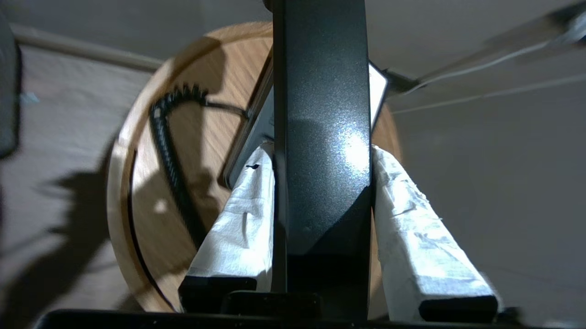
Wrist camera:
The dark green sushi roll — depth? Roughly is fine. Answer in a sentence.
I can't see the dark green sushi roll here.
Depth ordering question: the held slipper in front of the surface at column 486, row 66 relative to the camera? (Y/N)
I can't spot any held slipper.
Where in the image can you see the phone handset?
column 320, row 137
